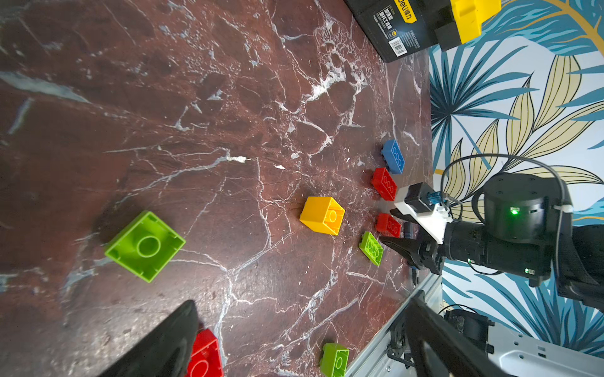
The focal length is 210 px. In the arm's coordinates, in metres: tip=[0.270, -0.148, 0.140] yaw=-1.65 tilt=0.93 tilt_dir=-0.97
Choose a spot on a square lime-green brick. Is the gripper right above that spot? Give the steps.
Square lime-green brick: at (145, 245)
Going straight down, the gripper lands at: (196, 257)
Error right in the image ≈ -0.040 m
Error up in the image ≈ 0.018 m
Image right, in the arm's axes = (cos(yaw), sin(yaw)) = (cos(-1.65), sin(-1.65)) = (-0.079, -0.997)
Image up, in the arm's axes = (-sin(yaw), cos(yaw)) = (0.997, -0.079)
Move = error right * image right + error up * image up = -0.040 * (-0.079, -0.997) + 0.018 * (0.997, -0.079) = (0.021, 0.038) m
Target = tip + move = (0.270, -0.148) + (0.021, 0.038) = (0.291, -0.110) m
Length of the move = sqrt(0.021^2 + 0.038^2) = 0.043 m
Lined up (within 0.02 m)? 0.043 >= 0.02, so no
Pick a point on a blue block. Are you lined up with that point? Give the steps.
Blue block: at (391, 151)
Going straight down, the gripper lands at: (196, 257)
Error right in the image ≈ 0.345 m
Error up in the image ≈ 0.137 m
Image right, in the arm's axes = (cos(yaw), sin(yaw)) = (cos(-1.65), sin(-1.65)) = (-0.079, -0.997)
Image up, in the arm's axes = (-sin(yaw), cos(yaw)) = (0.997, -0.079)
Move = error right * image right + error up * image up = 0.345 * (-0.079, -0.997) + 0.137 * (0.997, -0.079) = (0.109, -0.355) m
Target = tip + move = (0.270, -0.148) + (0.109, -0.355) = (0.379, -0.503) m
Length of the move = sqrt(0.109^2 + (-0.355)^2) = 0.371 m
Lined up (within 0.02 m)? 0.371 >= 0.02, so no
